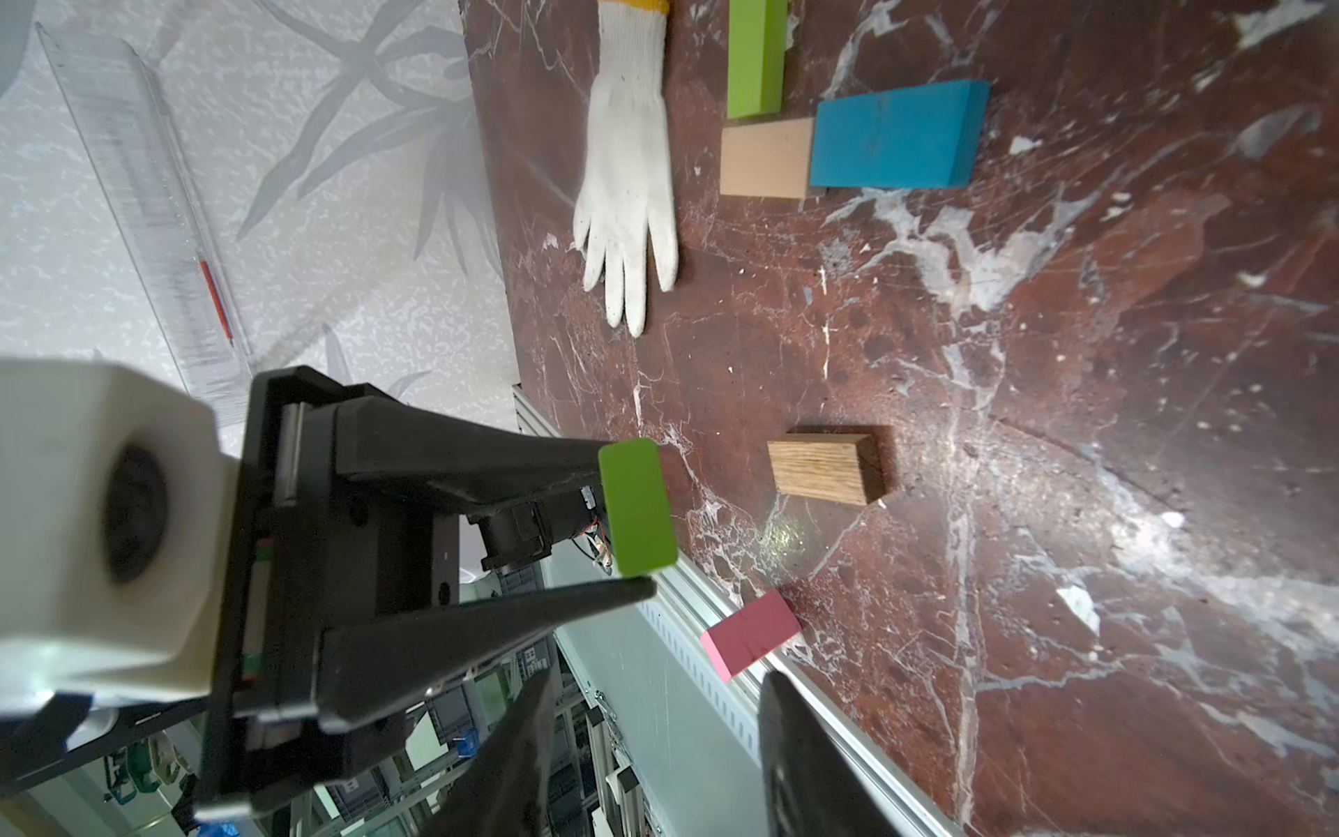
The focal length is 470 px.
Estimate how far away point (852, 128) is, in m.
0.182
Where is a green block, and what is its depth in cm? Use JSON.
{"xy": [639, 517], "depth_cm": 11.1}
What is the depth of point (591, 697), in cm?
87.7
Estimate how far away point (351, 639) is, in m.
0.107
